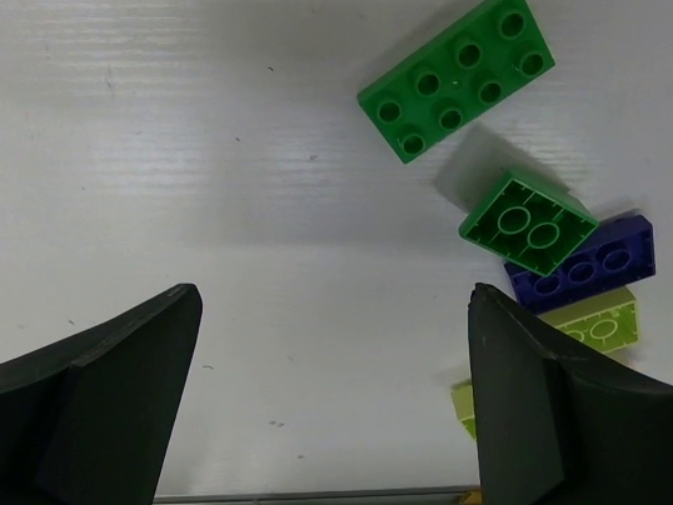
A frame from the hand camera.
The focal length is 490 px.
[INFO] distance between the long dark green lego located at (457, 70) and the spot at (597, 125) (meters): 0.07
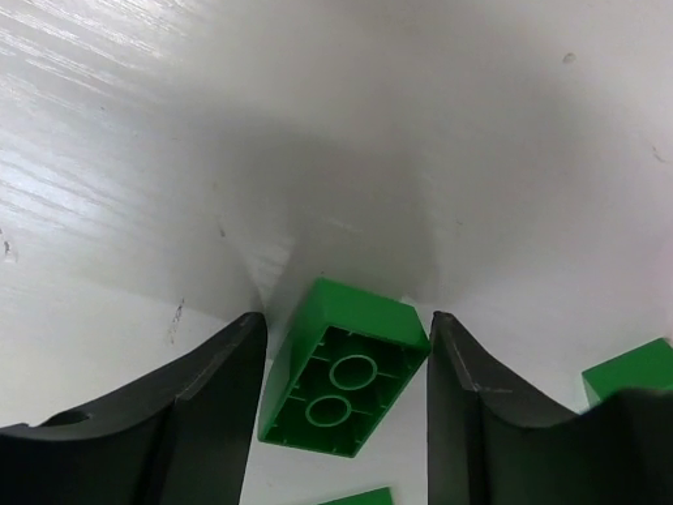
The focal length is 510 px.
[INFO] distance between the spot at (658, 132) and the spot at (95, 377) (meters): 0.17
